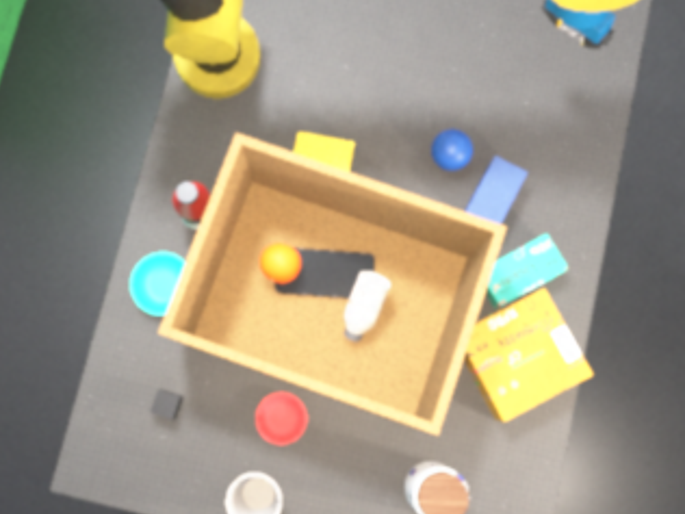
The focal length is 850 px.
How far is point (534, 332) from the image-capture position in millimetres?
1325

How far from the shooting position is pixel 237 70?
55.42 inches

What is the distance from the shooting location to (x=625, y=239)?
2.169 m

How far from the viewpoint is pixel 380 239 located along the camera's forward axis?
140.2cm

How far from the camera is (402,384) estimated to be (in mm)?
1364

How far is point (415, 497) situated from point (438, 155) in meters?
0.533

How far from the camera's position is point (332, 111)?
56.60 inches

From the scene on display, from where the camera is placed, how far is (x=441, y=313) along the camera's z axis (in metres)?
1.385

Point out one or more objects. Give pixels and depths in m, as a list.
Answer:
- phone (328, 274): 1.381 m
- bottle (365, 304): 1.313 m
- jar (436, 493): 1.200 m
- cup (254, 502): 1.326 m

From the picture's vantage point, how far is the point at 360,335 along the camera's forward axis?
53.07 inches

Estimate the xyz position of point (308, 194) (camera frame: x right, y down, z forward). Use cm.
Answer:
(-5.4, -10.0, 135.1)

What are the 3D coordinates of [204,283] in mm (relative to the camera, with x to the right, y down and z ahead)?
(-211, 40, 1297)

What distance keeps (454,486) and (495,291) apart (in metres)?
0.317

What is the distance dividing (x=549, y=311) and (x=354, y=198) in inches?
13.83
